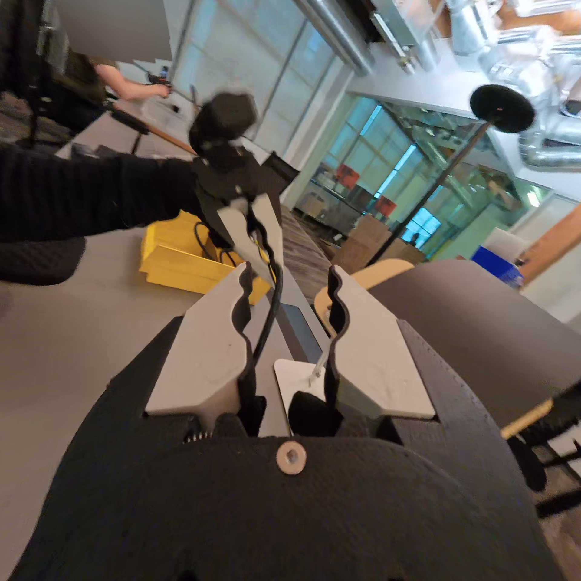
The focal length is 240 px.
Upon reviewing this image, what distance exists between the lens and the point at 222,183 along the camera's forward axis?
0.265 meters

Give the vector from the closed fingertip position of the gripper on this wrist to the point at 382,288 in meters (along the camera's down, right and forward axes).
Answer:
(0.010, 0.188, 0.343)

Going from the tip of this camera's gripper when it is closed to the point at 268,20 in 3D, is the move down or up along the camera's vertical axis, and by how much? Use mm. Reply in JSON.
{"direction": "up", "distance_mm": 4279}

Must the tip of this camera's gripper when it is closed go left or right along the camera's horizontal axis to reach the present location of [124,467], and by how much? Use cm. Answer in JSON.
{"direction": "left", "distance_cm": 3.5}

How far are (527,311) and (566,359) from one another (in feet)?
0.387

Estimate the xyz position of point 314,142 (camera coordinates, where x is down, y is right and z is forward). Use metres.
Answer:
(-2.963, 0.474, 4.865)

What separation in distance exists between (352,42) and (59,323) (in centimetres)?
532.3

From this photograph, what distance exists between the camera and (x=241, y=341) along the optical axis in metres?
0.082

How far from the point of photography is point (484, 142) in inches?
131.51

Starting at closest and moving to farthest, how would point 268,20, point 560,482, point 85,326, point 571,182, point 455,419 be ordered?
point 455,419
point 85,326
point 560,482
point 571,182
point 268,20

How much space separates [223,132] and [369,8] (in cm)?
471.9

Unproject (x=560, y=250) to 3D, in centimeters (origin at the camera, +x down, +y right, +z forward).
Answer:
(-31.8, 212.4, 191.9)

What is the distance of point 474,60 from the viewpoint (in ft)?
8.579

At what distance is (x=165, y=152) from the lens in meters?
1.374

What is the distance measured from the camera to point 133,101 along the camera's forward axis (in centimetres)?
175.1

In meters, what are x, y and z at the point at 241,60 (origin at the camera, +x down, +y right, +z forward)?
(-3.845, -0.821, 4.072)

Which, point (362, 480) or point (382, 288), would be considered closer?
point (362, 480)

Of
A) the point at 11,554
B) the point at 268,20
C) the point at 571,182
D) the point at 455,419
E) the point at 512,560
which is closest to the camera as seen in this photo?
the point at 512,560

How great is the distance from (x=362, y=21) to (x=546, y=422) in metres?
5.847

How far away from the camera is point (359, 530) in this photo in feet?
0.133

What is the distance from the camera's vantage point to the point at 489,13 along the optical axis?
84.37 inches

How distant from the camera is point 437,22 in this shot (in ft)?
9.938

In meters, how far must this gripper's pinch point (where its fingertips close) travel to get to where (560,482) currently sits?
4.175

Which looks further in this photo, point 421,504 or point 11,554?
point 11,554

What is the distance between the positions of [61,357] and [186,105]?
16.865 ft

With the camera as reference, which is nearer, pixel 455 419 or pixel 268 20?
pixel 455 419

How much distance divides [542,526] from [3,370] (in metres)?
3.160
